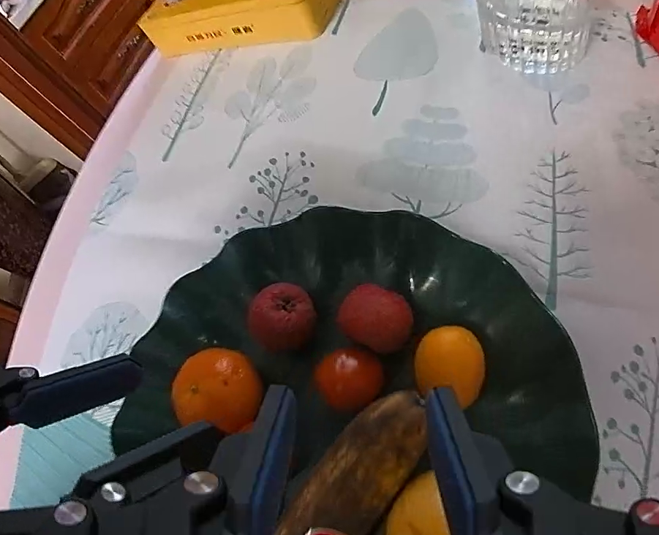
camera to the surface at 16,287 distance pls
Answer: About 46.4 in
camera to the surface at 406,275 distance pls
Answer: About 8.3 in
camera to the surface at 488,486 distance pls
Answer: About 2.9 in
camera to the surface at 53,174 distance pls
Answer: About 46.0 in
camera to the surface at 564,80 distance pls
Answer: About 9.6 in
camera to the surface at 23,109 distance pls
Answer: About 34.0 in
